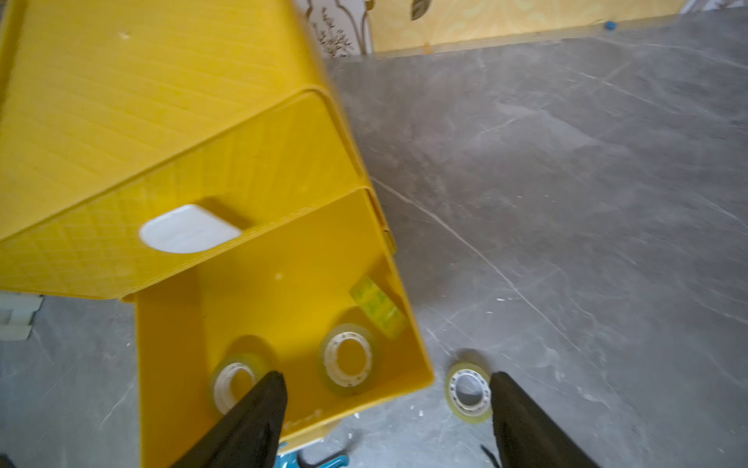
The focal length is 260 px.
Distance of the open yellow plastic drawer seen at [170, 344] from the lens? (in cm) 19.9
What left-right shift would put the TCP in line with the open yellow plastic drawer seen at [170, 344]? (in cm) Positive means right. -16.2
